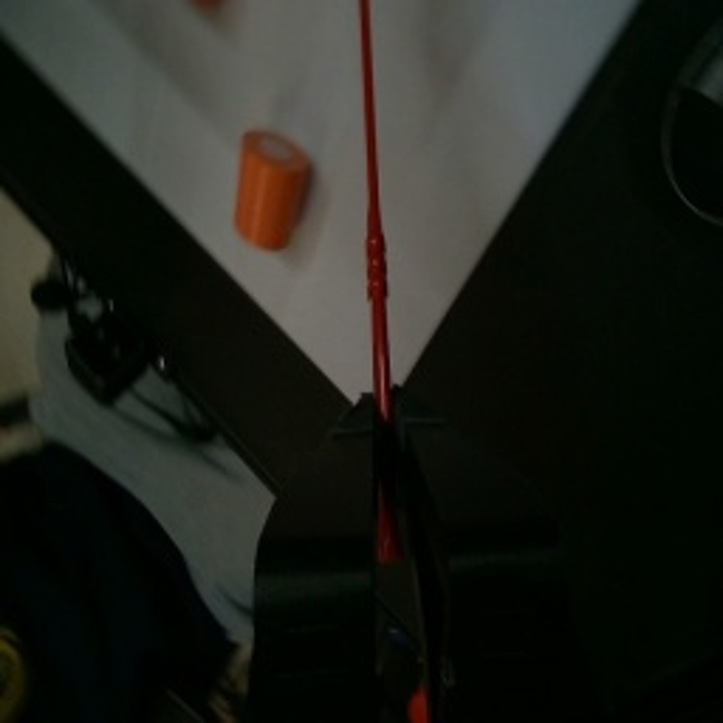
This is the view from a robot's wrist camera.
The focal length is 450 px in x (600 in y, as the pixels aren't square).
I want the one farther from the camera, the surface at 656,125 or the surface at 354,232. the surface at 354,232
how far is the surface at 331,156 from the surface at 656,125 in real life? 0.160m
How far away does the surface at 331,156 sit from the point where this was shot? 0.257m
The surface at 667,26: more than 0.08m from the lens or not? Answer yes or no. yes
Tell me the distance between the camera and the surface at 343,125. 0.249m
